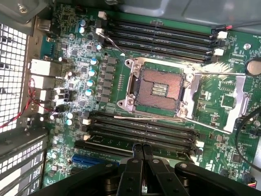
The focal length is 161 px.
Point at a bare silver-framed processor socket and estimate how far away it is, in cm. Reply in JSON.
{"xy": [159, 87], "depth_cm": 21.4}
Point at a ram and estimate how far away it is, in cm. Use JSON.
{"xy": [118, 143], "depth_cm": 20.7}
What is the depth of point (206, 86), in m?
0.210
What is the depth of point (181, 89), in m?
0.210
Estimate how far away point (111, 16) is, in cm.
20.8
